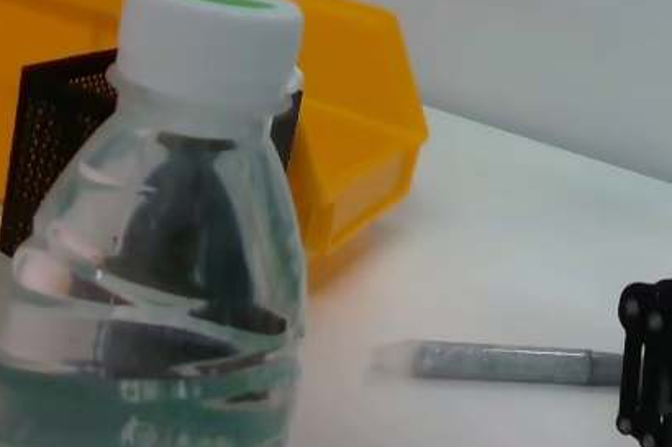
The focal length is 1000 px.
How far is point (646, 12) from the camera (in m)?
0.80
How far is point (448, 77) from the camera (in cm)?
85.3
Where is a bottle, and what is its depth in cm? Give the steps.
Position in the image: (145, 343)
Edge pixels: (38, 211), (302, 255)
Span in pixels = sqrt((302 - 38)^2 + (255 - 211)^2) = 268 px
Real span: about 4.9 cm
Depth = focal length * real span / span in pixels = 1000 * 4.9 / 268 = 18.3 cm
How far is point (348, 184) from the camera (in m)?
0.45
